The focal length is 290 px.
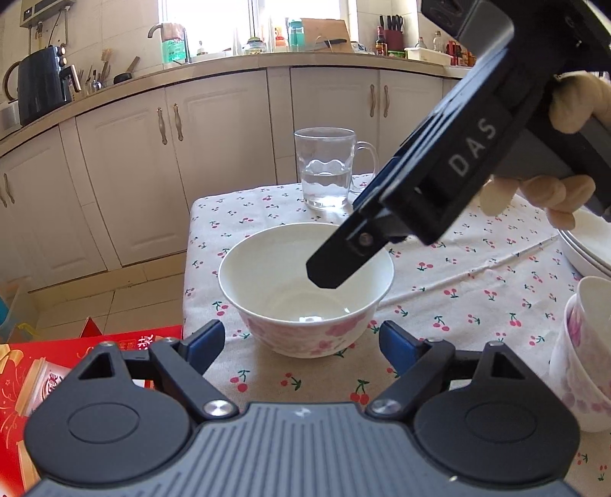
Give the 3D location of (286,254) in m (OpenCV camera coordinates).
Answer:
(-0.013, -0.002, 0.221)

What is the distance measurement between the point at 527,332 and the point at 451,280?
3.53 inches

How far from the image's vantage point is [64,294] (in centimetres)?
101.2

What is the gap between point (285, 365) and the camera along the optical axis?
176 mm

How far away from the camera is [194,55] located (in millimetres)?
1127

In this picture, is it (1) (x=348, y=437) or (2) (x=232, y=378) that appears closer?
(1) (x=348, y=437)

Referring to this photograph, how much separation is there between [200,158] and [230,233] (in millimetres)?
784

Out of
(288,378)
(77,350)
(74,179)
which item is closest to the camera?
(288,378)

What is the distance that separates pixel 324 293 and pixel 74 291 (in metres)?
1.37

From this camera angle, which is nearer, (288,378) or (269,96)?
(288,378)

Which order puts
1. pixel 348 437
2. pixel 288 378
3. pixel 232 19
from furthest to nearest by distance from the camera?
pixel 232 19, pixel 288 378, pixel 348 437

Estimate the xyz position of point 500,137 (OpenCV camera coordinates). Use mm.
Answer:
(52, -31, 56)

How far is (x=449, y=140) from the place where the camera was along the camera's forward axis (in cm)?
6.0

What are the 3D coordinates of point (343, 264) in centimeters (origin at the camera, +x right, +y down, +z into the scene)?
(1.6, 0.3, 10.9)

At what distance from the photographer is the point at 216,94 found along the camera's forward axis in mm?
860

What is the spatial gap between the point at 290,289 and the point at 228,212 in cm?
19.4

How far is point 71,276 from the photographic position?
1.00 metres

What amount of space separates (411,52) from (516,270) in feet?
4.22

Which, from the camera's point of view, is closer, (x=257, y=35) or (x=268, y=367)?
(x=268, y=367)

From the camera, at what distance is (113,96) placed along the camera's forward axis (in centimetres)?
70.3

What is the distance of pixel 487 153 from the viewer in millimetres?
59

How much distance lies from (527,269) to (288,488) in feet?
1.07

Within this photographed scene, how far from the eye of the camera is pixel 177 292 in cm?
110.7
